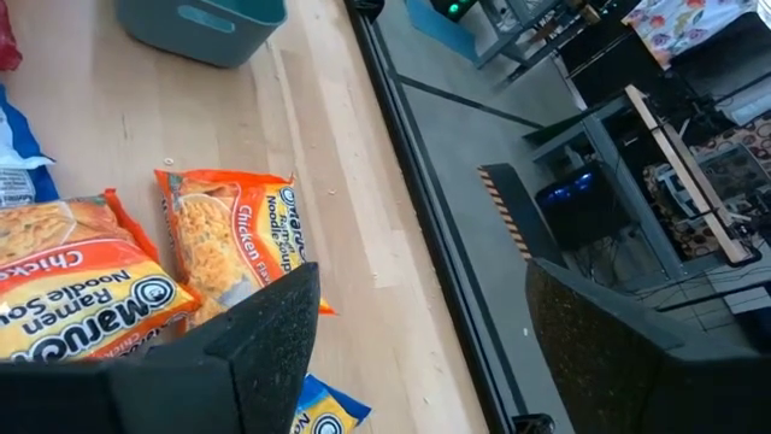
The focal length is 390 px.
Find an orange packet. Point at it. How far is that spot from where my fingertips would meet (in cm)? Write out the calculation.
Where the fingertips would meet: at (421, 284), depth ~ 10.9 cm
Orange packet: at (235, 235), depth ~ 27.6 cm
Forward = object depth - fingertip depth = 27.6 - 10.9 = 16.7 cm
Right of the fingertips ~ -11.5 cm
Down from the fingertips ~ -0.6 cm
Total distance = sqrt(forward**2 + right**2 + down**2) = sqrt(16.7**2 + (-11.5)**2 + (-0.6)**2) = 20.3 cm
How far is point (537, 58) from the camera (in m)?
3.335
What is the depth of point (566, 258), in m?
2.500
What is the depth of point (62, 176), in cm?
26.8
